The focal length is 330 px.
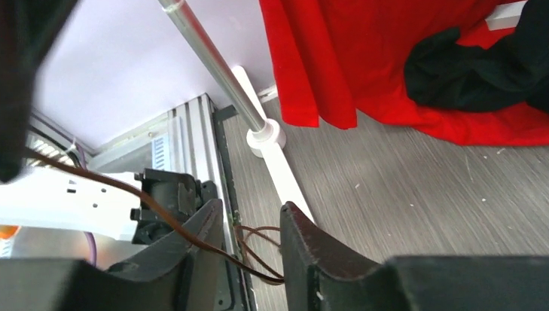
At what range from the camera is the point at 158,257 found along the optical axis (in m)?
0.08

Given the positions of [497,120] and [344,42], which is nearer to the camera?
[344,42]

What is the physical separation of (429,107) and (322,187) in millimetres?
170

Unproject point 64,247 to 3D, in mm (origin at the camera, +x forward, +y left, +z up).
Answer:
(558, 380, -166)

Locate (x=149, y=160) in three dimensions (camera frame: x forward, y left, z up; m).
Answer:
(0.600, 0.235, -0.010)

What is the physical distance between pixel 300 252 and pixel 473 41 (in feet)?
1.61

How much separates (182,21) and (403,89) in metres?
0.29

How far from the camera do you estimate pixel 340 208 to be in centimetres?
42.3

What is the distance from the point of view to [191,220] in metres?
0.11

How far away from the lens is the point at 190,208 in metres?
0.37

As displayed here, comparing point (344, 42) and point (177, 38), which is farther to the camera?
point (177, 38)

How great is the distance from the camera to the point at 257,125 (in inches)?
18.76

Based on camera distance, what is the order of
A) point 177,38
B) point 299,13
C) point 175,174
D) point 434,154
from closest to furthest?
point 299,13, point 175,174, point 434,154, point 177,38

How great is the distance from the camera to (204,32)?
352 millimetres

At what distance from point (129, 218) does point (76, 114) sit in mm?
400

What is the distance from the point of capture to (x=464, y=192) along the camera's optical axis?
38.2 cm

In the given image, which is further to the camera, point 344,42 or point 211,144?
point 211,144

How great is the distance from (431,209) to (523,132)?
134 mm

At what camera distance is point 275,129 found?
1.626 ft

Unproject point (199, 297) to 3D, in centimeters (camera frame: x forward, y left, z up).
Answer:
(7.9, 1.9, -3.6)

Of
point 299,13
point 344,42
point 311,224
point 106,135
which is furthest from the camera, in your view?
point 106,135

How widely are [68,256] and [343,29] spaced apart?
566mm

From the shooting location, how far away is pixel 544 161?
0.37m
